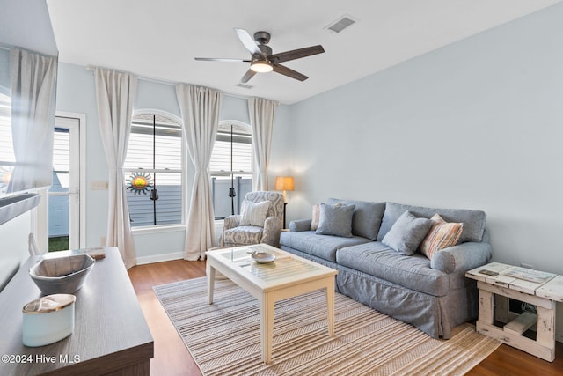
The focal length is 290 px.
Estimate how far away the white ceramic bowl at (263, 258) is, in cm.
246.7
